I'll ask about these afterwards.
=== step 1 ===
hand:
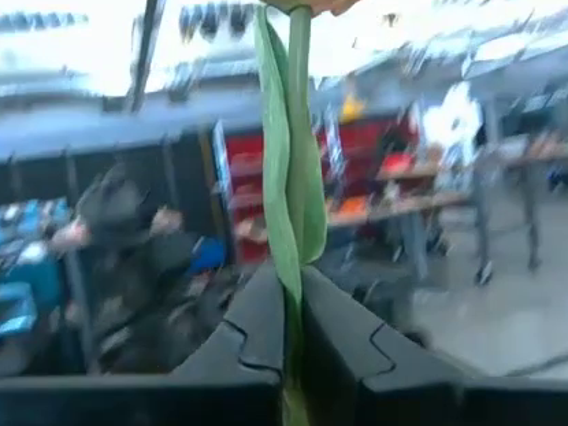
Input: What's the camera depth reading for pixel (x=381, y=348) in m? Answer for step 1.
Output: 0.07m
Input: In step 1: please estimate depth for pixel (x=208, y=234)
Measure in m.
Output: 4.23m
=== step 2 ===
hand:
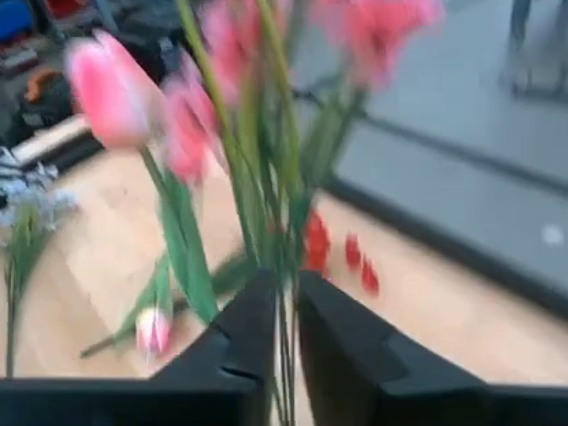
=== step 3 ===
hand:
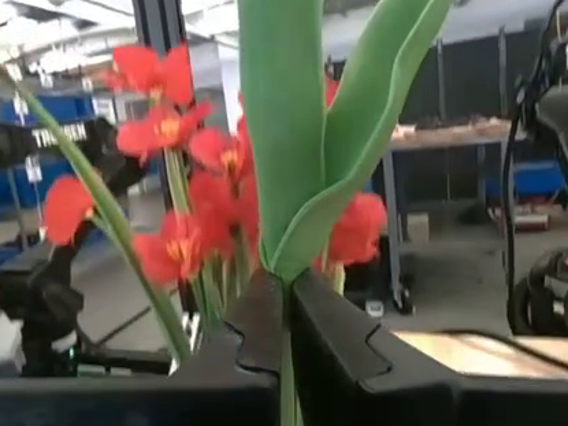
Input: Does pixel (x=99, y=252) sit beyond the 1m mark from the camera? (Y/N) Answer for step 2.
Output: N
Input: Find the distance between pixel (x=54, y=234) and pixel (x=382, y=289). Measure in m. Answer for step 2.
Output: 0.45m
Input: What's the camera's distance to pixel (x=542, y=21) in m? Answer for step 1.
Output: 4.30m
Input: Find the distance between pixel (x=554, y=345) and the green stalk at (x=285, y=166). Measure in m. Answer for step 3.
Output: 0.54m
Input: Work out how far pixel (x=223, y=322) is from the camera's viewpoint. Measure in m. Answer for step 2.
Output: 0.07m
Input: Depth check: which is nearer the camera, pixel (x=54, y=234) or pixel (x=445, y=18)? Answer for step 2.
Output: pixel (x=54, y=234)
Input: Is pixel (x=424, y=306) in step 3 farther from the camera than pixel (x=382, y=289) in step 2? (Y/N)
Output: Y
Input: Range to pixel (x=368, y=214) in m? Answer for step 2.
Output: 0.52m
